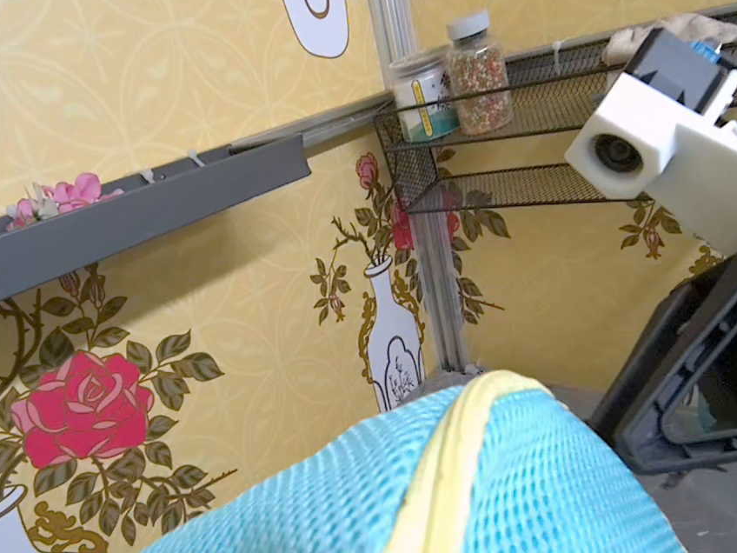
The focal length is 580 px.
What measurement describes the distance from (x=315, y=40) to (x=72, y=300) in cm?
43.3

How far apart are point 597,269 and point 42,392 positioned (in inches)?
26.59

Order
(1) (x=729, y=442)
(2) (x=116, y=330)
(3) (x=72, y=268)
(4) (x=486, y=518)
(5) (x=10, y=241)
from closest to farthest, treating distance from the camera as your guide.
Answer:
(4) (x=486, y=518), (1) (x=729, y=442), (5) (x=10, y=241), (3) (x=72, y=268), (2) (x=116, y=330)

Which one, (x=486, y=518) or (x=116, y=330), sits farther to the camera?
(x=116, y=330)

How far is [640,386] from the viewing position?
0.21m

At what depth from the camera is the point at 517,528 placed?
0.11 meters

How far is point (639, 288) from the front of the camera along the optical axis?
0.76 metres

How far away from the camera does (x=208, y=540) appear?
11.6cm

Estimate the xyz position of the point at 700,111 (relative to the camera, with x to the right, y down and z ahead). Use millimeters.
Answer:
(117, -53, 213)

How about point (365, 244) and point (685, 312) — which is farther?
point (365, 244)

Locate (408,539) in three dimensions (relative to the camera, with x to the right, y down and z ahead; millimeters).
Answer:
(7, 42, 95)

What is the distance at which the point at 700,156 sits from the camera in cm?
21.3

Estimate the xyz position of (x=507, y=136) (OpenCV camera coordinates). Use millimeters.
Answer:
(159, -145, 686)

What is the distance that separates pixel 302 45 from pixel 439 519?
742 mm

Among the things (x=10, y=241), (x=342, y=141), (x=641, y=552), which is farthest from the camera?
(x=342, y=141)

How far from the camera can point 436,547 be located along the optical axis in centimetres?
9.6

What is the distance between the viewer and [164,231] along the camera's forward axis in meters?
0.45

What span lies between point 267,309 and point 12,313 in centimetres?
28.3

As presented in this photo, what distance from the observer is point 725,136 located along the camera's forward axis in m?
0.21

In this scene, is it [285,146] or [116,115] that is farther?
[116,115]

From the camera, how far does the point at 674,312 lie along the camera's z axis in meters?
0.22

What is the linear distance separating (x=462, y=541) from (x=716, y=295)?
5.29 inches

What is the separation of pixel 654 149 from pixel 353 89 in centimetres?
66.4
